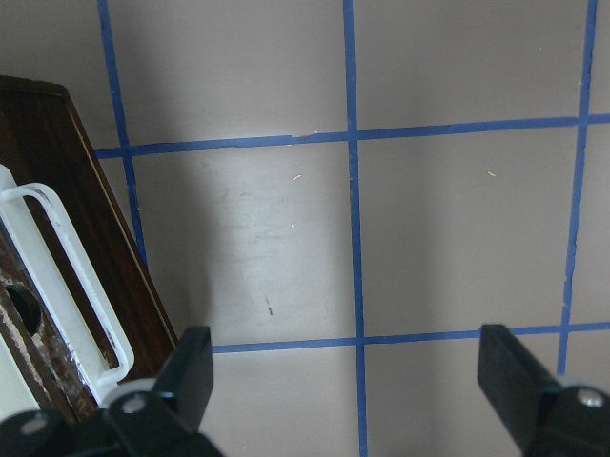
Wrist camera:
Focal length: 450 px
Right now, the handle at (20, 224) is 27.4 centimeters from the gripper tips.
